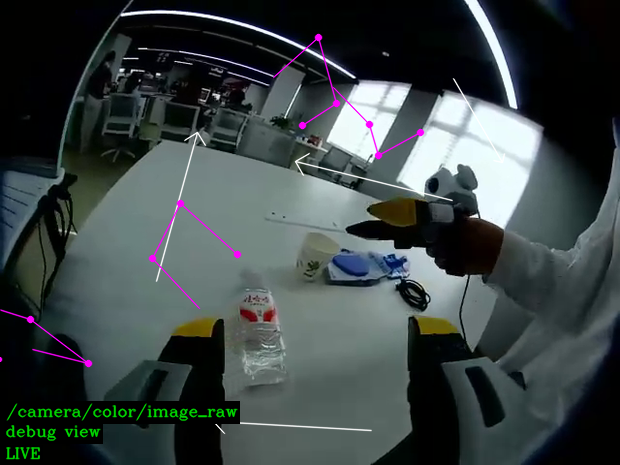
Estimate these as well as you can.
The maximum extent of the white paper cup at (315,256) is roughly 10 cm.
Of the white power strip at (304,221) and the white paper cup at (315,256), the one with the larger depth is the white power strip.
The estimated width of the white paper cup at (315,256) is 6 cm.
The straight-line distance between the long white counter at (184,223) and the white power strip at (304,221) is 36 cm.
